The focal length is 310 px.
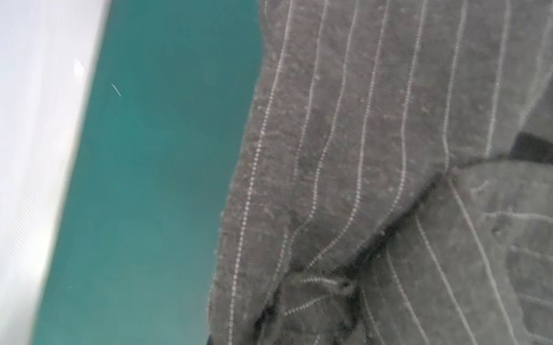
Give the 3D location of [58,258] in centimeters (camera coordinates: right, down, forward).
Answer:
(-16.4, 6.0, 21.1)

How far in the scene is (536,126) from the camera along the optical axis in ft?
0.309

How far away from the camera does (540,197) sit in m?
0.095

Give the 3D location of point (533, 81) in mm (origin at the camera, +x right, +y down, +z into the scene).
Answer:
(67, -22, 93)

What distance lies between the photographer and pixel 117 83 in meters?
0.198

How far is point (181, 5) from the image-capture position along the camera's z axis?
0.610 feet

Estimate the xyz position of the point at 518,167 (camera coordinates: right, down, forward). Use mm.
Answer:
(64, -1, 94)

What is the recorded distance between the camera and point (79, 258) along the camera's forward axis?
0.674ft

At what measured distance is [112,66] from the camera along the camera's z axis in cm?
20.0

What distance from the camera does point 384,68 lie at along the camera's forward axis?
0.098m

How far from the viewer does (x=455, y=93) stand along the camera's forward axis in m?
0.095

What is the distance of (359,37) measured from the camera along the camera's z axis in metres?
0.100
